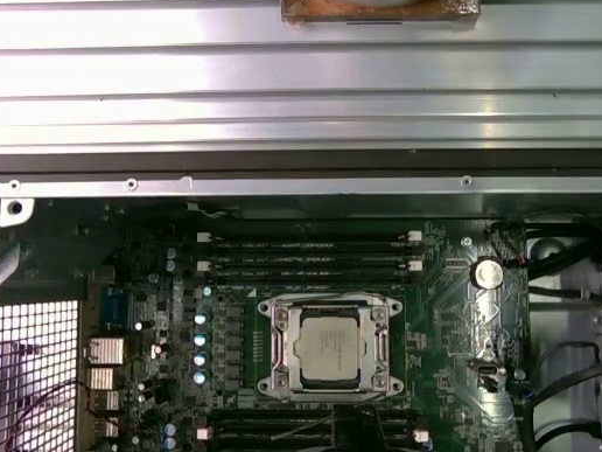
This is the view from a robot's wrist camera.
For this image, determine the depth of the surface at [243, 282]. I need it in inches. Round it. I'd say 13 inches.
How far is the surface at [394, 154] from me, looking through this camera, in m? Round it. The surface at [394, 154] sits about 0.19 metres away.
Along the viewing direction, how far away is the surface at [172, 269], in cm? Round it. Depth: 33 centimetres.
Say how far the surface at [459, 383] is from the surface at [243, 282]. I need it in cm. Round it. That's roughly 17 centimetres.
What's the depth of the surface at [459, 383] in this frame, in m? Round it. The surface at [459, 383] sits about 0.32 metres away.
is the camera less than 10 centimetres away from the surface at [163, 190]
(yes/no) No.
